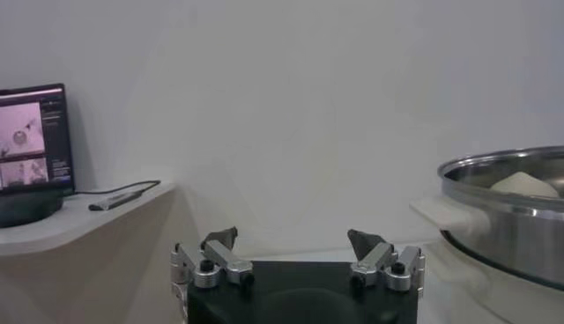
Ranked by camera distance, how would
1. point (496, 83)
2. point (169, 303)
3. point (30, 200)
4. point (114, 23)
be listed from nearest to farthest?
point (30, 200)
point (496, 83)
point (114, 23)
point (169, 303)

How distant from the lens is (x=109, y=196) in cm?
55.6

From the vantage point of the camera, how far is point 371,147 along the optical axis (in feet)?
2.101

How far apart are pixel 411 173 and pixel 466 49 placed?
282 mm

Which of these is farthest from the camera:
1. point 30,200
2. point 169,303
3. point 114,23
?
point 169,303

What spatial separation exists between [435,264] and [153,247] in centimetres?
63.5

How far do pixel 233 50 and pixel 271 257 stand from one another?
47.9cm

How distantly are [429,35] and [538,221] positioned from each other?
493 millimetres

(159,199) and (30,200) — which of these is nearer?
(30,200)

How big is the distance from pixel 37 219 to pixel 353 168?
589 millimetres

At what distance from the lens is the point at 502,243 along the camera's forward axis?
0.874 ft

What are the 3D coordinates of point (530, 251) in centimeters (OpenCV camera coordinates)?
(21.3, 7.6, 24.7)

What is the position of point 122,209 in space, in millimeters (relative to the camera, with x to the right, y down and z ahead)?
(-274, 80, 492)

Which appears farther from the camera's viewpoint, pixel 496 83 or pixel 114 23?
pixel 114 23

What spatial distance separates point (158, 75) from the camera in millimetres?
669

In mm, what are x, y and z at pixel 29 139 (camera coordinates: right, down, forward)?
(-603, -56, 681)

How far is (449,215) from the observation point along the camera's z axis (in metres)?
0.294

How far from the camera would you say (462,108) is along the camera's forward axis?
61.3cm

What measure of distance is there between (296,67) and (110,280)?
701 millimetres

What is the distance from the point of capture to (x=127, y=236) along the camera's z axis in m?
0.717

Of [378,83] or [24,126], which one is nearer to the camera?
[378,83]

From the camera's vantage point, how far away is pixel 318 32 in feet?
2.047

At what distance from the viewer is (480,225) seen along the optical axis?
277mm
